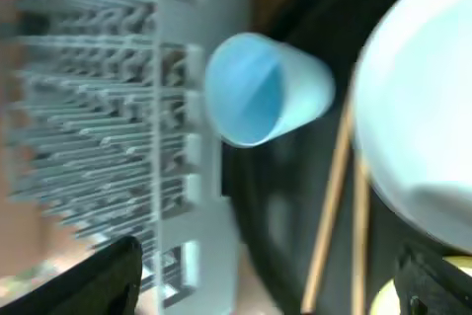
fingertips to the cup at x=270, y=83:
188 mm
